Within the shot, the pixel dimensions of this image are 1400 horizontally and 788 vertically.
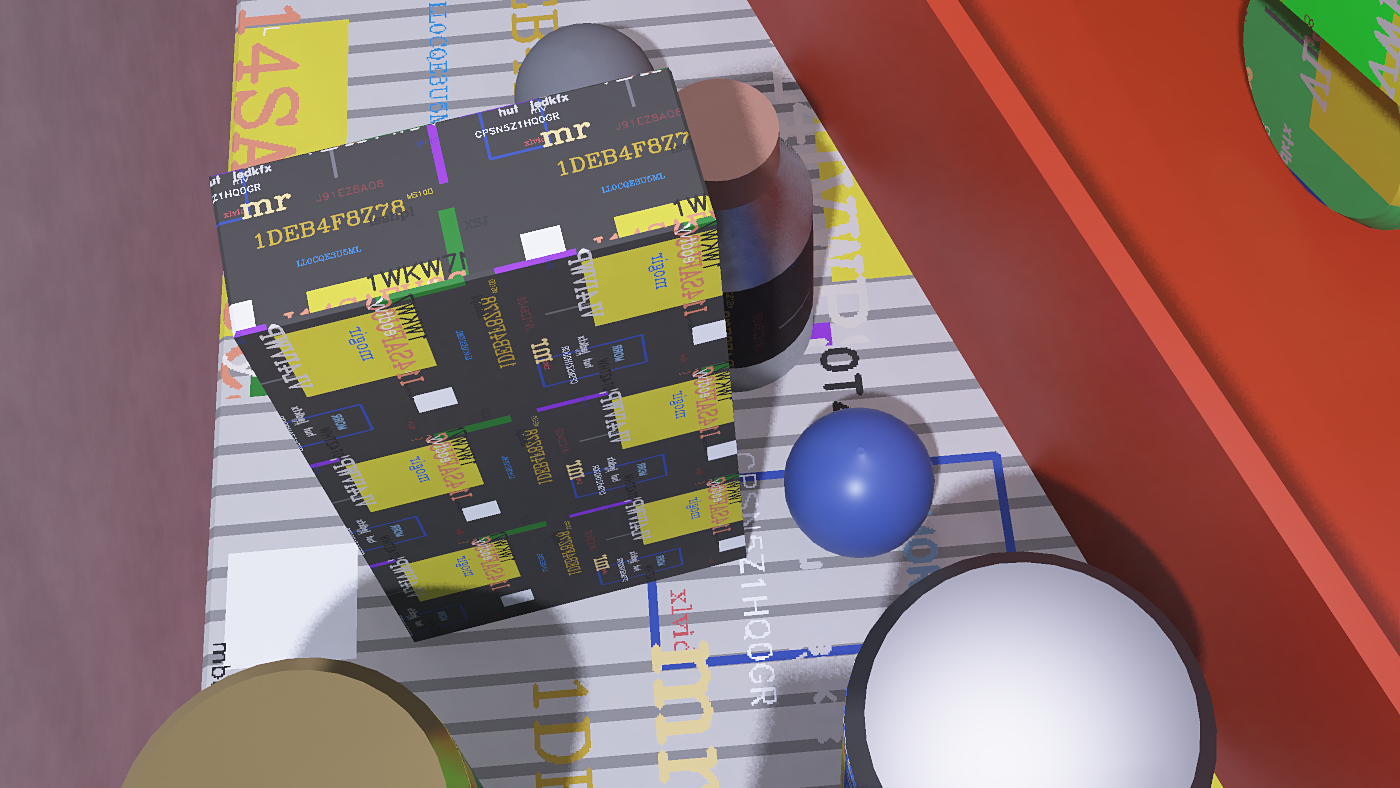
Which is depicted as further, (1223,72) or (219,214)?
(1223,72)

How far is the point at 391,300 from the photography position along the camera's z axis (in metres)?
0.345

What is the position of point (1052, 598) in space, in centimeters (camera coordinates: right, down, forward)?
(7.2, 4.2, 37.8)

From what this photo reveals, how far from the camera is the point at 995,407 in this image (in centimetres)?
51.8

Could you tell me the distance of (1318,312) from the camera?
524 mm

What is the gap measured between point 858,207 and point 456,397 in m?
0.202

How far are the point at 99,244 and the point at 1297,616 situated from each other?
0.872m

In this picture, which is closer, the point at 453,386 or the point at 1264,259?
the point at 453,386

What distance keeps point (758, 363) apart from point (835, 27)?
9.5cm

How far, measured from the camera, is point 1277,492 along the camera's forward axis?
37.5 cm

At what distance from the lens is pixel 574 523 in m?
0.455

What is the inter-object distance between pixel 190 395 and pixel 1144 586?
3.000 ft

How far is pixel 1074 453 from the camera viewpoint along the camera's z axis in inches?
18.51

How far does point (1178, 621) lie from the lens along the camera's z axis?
17.68 inches

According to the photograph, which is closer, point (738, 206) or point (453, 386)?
point (453, 386)

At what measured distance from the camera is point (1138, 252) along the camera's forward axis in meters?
0.536

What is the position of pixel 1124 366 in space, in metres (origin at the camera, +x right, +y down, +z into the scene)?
(0.095, -0.006, 0.413)
